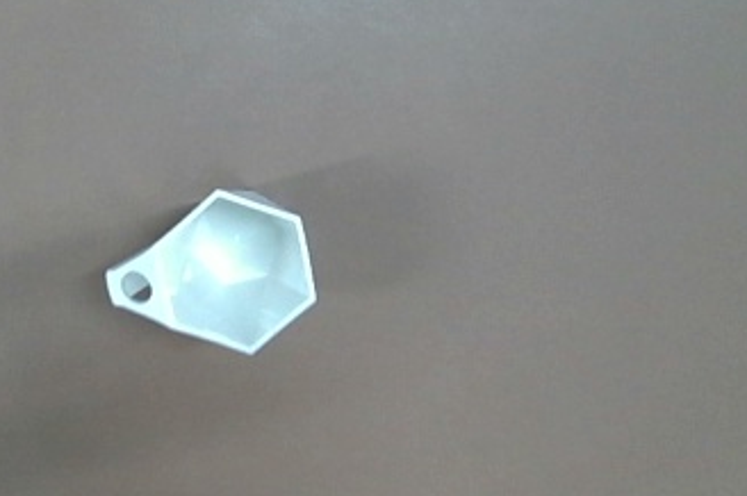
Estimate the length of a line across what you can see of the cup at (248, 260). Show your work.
Actual size ~ 9.7 cm
Edge pixels: (164, 325), (302, 220)
Size in pixels = sqrt((302 - 164)**2 + (325 - 220)**2) = 173 px
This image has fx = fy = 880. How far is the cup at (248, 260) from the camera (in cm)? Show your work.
Distance = focal length * actual size / size in pixels = 880 * 9.7 / 173 = 49.3 cm
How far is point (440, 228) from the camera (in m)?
0.55
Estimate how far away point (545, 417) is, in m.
0.57
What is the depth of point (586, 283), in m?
0.56
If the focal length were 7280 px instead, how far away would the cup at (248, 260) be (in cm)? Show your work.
Distance = focal length * actual size / size in pixels = 7280 * 9.7 / 173 = 408.2 cm
